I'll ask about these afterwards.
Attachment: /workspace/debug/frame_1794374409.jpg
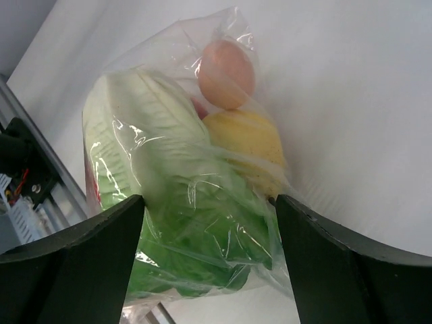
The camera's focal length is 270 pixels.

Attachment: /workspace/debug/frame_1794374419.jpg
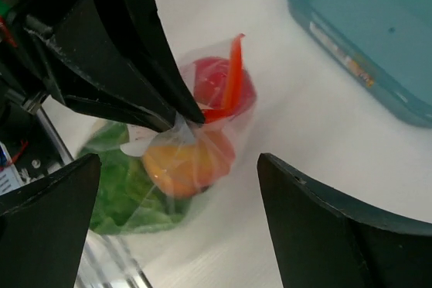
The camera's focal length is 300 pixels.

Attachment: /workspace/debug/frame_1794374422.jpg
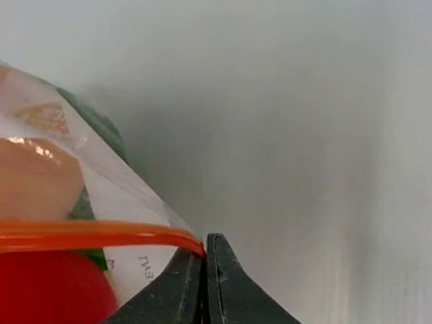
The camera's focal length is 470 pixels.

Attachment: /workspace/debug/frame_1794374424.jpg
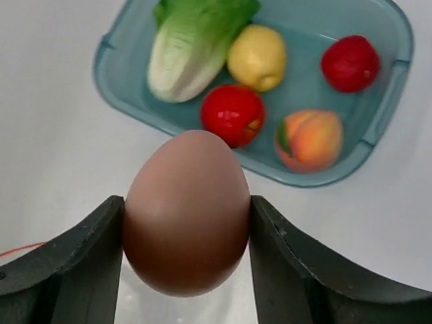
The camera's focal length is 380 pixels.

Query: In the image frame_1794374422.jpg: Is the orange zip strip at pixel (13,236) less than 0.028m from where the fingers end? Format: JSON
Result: {"answer": false}
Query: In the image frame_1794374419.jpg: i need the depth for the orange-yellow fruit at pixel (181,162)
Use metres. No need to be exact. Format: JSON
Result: {"answer_m": 0.20}
